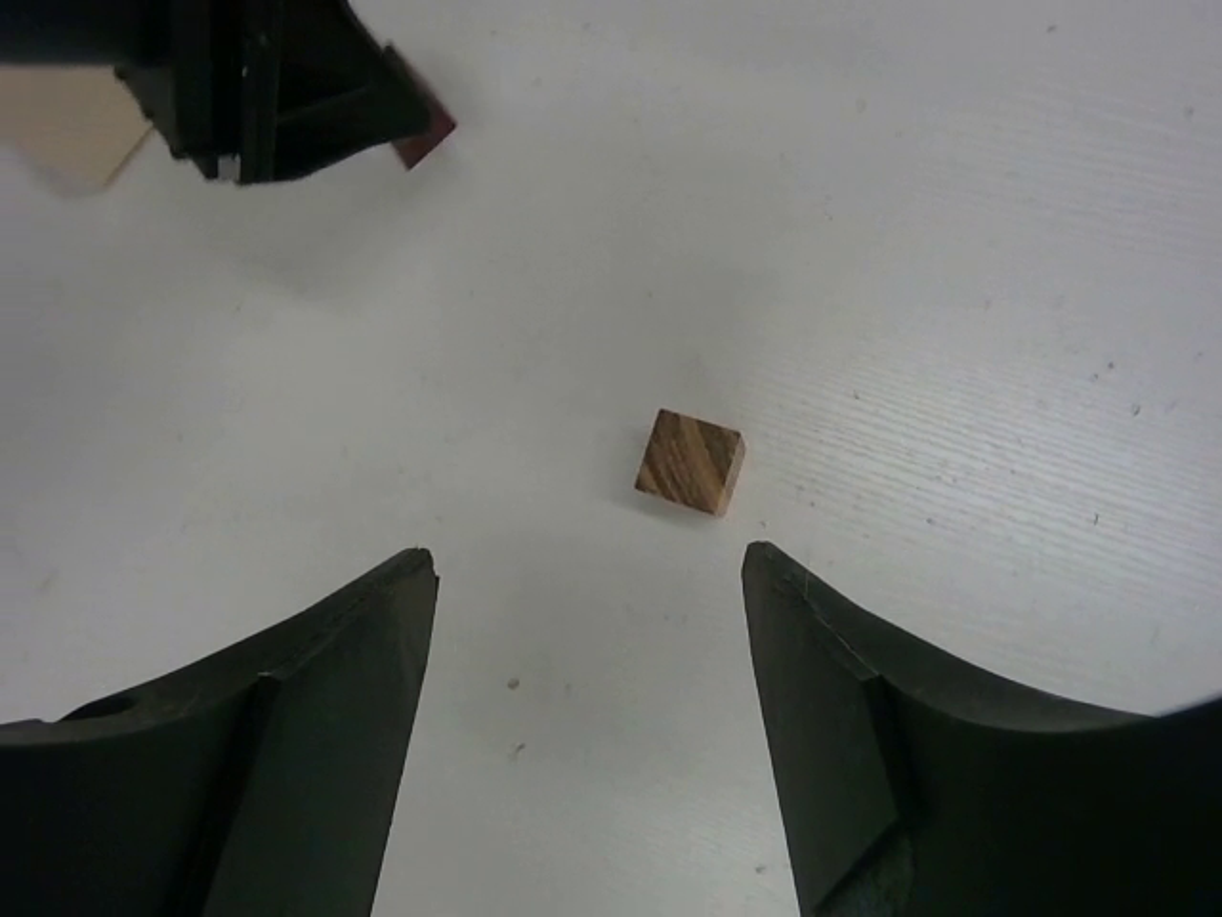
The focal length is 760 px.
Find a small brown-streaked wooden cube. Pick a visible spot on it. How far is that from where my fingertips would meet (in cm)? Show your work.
Where the fingertips would meet: pixel (588, 562), depth: about 14.9 cm
Small brown-streaked wooden cube: pixel (694, 457), depth: about 25.5 cm
Ahead = object depth - fingertip depth = 25.5 - 14.9 = 10.6 cm
Right of the fingertips: about 3.2 cm
Down from the fingertips: about -2.1 cm
Straight-line distance = sqrt(ahead^2 + right^2 + down^2) = sqrt(10.6^2 + 3.2^2 + (-2.1)^2) = 11.3 cm
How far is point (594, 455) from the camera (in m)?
0.32
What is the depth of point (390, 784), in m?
0.12
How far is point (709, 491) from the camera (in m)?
0.25
